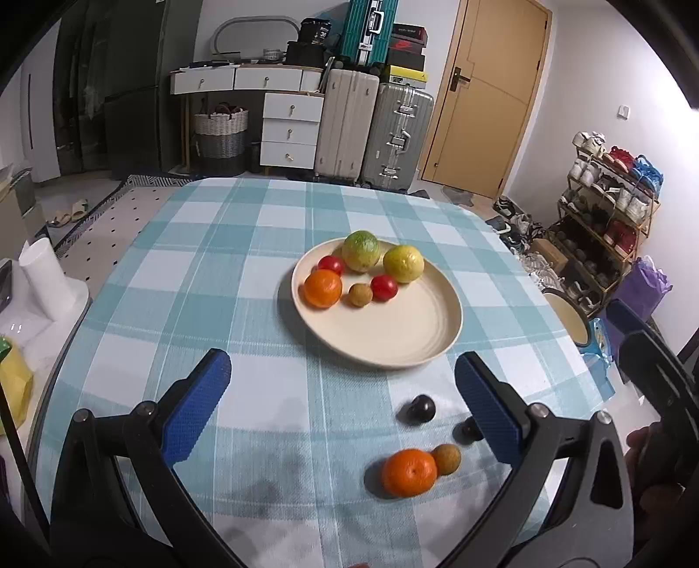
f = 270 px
the surface at <413, 88> distance from viewpoint:
4.3 ft.
greater camera distance (the surface at <474, 403>, the surface at <410, 171>):
The surface at <410, 171>.
camera depth of the surface at <461, 464>:
0.6 ft.
lens-to-surface at <502, 237> distance:
4.5 ft.
depth to the surface at <420, 120>:
4.5 ft.
distance the surface at <420, 120> to the surface at <410, 171>:
1.2 ft.
range to the surface at <205, 206>:
1.4 ft.
